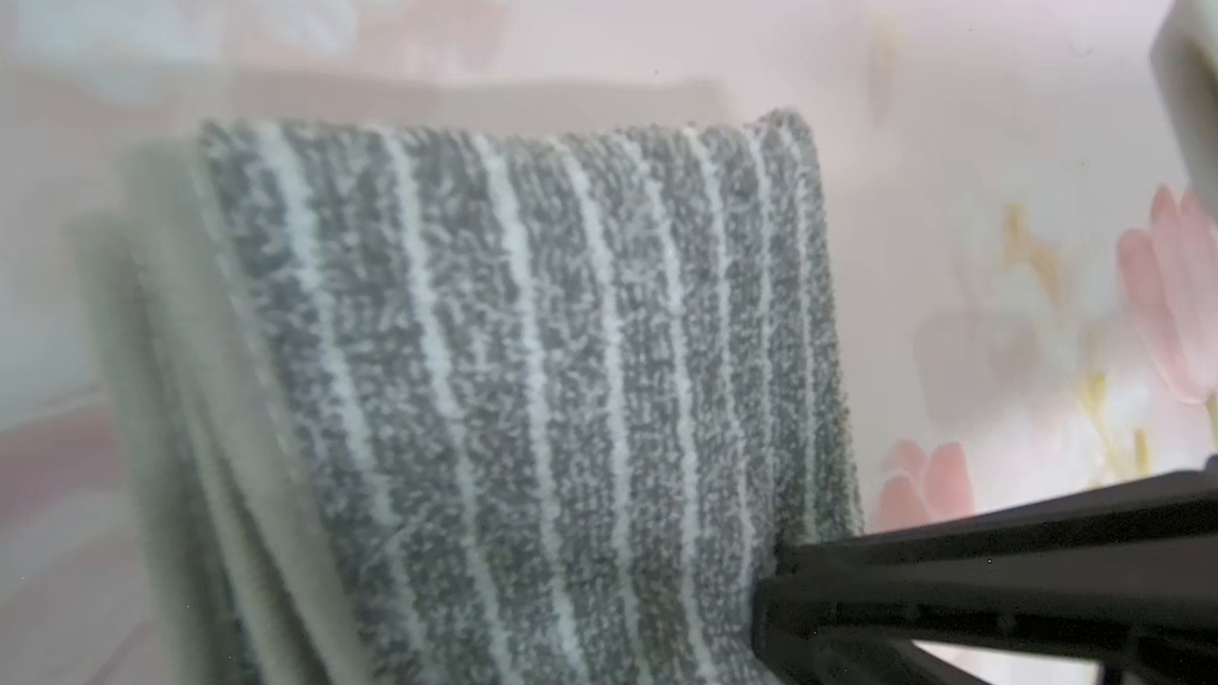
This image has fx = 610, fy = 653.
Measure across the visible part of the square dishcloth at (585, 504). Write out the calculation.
Actual size ≈ 14.0 cm
Opposite edges: (147, 555), (853, 474)
Apparent size = √((853 - 147)² + (555 - 474)²) = 711 px
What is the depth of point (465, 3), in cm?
12.6
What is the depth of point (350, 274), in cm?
8.5
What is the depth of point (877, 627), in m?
0.116
